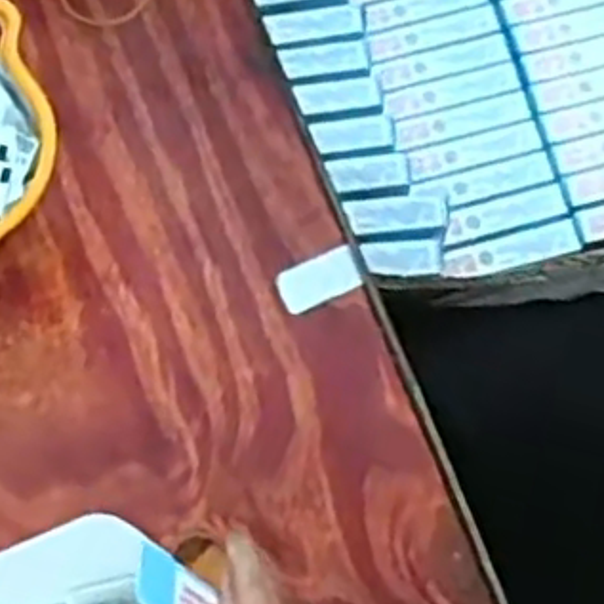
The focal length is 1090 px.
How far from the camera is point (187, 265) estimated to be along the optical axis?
426mm

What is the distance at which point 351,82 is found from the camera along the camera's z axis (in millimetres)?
619

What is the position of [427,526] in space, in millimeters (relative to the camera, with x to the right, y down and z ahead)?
(45, 81, 403)

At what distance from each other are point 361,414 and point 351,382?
0.01 metres

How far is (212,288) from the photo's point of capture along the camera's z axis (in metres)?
0.42

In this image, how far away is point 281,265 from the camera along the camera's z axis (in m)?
0.42

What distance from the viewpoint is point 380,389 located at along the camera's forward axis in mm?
414

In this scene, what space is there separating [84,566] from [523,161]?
17.89 inches

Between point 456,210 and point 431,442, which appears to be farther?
point 456,210

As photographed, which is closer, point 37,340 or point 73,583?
point 73,583

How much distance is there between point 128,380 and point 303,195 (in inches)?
3.90

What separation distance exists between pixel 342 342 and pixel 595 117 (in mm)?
338

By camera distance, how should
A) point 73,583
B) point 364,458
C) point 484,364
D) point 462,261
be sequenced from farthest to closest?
point 462,261 > point 484,364 > point 364,458 > point 73,583

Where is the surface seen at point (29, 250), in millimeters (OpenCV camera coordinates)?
(-108, -20, 427)

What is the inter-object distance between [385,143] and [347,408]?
240 millimetres

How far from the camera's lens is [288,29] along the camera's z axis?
2.046 feet

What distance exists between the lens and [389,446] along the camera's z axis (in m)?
0.41

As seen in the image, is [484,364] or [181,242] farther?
[484,364]

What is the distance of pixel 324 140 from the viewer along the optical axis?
613mm

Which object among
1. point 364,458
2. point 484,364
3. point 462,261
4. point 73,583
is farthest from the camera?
point 462,261

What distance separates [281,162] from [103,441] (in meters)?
0.13

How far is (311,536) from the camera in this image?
1.316 ft

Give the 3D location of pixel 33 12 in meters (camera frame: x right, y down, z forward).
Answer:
(-0.114, -0.122, 0.448)
